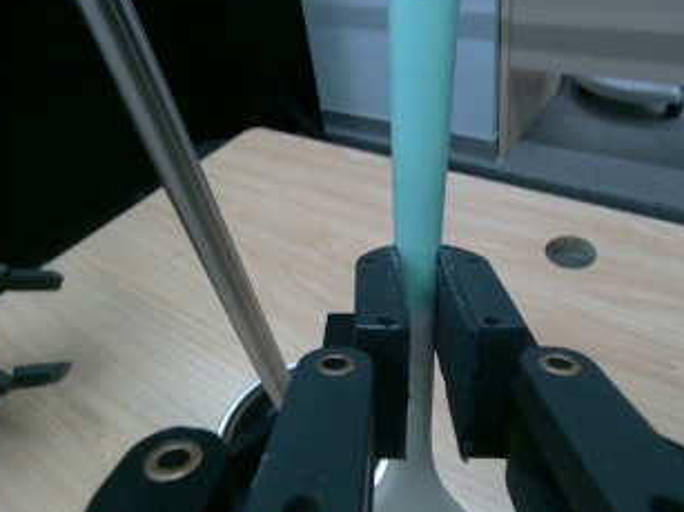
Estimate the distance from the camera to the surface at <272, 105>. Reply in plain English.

Estimated at 1635 millimetres.

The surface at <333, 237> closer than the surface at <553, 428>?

No.

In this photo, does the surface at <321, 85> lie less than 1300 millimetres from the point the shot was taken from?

No.

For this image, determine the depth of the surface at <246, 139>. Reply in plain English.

That's 785 millimetres.

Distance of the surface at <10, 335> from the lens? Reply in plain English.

Roughly 545 millimetres.

